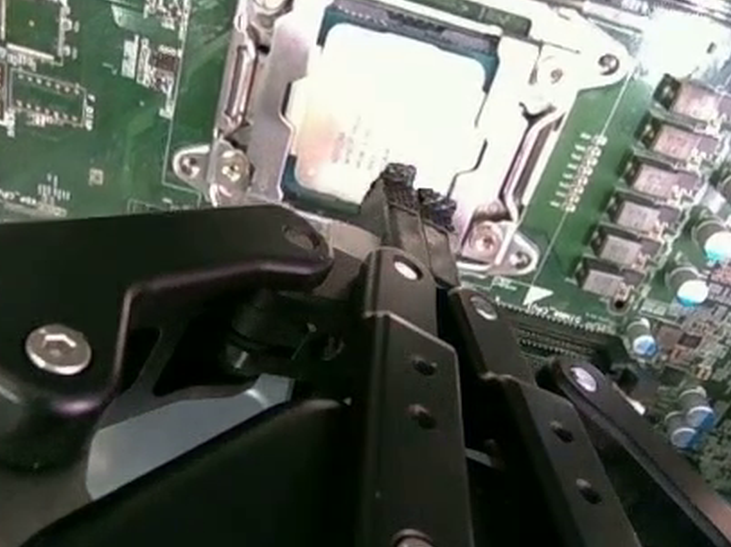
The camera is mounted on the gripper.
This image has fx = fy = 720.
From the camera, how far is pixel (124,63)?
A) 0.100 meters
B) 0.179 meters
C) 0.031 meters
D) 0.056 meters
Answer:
B
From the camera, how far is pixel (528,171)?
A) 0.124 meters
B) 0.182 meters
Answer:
B
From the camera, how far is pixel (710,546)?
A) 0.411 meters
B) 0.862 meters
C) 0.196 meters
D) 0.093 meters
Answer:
D
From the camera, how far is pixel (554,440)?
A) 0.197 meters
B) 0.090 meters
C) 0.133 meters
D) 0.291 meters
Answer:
B
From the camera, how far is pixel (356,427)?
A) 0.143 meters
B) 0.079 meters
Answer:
B
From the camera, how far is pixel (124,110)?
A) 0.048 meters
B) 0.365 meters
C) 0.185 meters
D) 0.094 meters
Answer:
C
